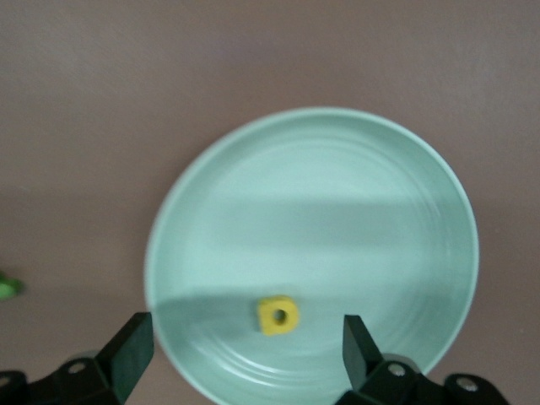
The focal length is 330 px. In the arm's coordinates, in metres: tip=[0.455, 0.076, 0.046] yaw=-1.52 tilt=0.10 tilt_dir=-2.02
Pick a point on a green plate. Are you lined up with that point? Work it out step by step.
Green plate: pixel (329, 208)
Spot straight below the gripper: (247, 285)
Offset right in the picture ≈ 0.052 m
Offset up in the picture ≈ 0.047 m
Picture right, in the arm's axes = (cos(yaw), sin(yaw)) = (cos(-1.52), sin(-1.52)) = (0.051, -0.999)
Picture up, in the arm's axes = (-sin(yaw), cos(yaw)) = (0.999, 0.051)
Move = offset right × picture right + offset up × picture up = 0.052 × (0.051, -0.999) + 0.047 × (0.999, 0.051) = (0.050, -0.050) m
Goal = tip + move = (0.455, 0.076) + (0.050, -0.050) = (0.505, 0.026) m
Length of the move = √(0.050² + (-0.050)²) = 0.071 m
Lined up (within 0.02 m)? 0.071 ≥ 0.02, so no
